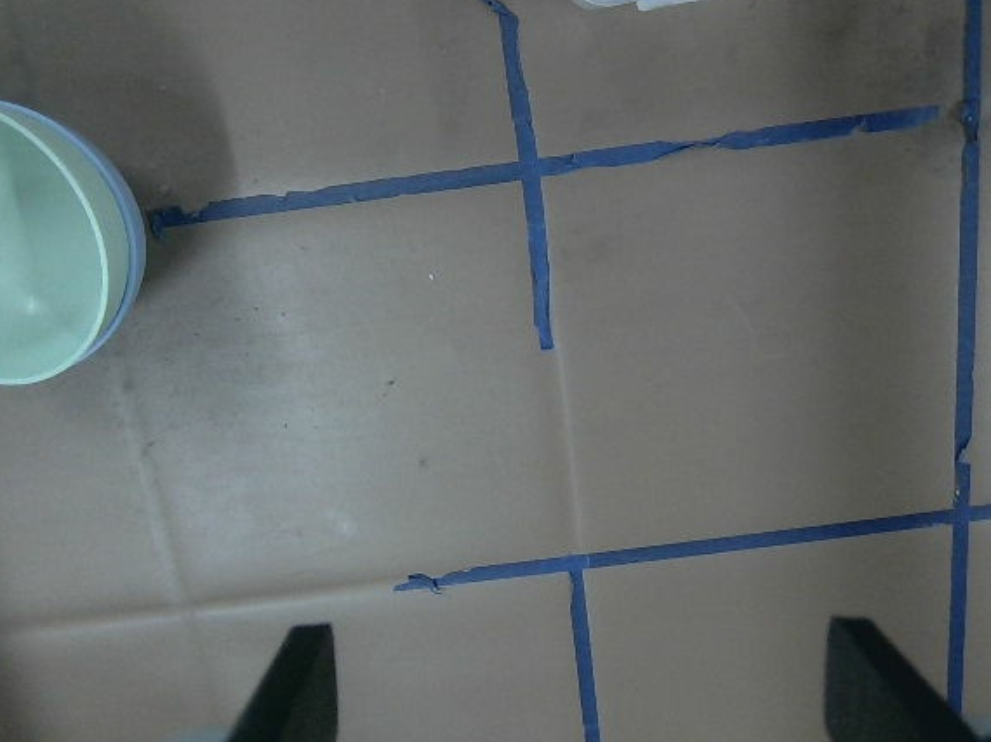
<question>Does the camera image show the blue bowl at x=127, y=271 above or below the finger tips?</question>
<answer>Above.</answer>
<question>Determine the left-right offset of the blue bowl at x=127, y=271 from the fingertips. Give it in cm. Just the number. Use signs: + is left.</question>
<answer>20.0</answer>
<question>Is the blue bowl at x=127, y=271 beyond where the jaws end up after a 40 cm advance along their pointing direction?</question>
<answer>No.</answer>
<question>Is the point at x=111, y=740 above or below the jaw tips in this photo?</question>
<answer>Below.</answer>
